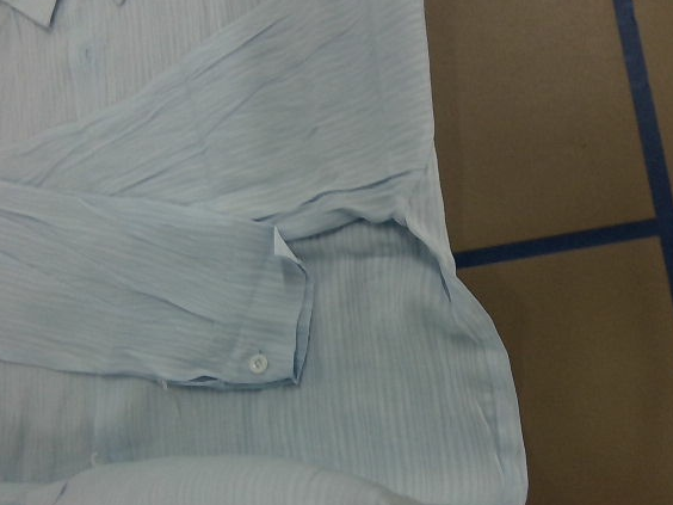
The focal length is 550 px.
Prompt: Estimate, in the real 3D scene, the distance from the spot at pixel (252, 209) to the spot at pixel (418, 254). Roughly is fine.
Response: 11 centimeters

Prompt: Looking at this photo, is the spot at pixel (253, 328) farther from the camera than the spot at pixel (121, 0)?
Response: no

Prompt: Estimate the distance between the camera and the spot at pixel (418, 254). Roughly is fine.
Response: 33 centimeters

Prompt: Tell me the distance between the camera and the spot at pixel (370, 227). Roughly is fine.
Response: 34 centimeters

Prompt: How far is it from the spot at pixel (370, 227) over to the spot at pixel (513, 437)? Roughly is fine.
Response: 15 centimeters

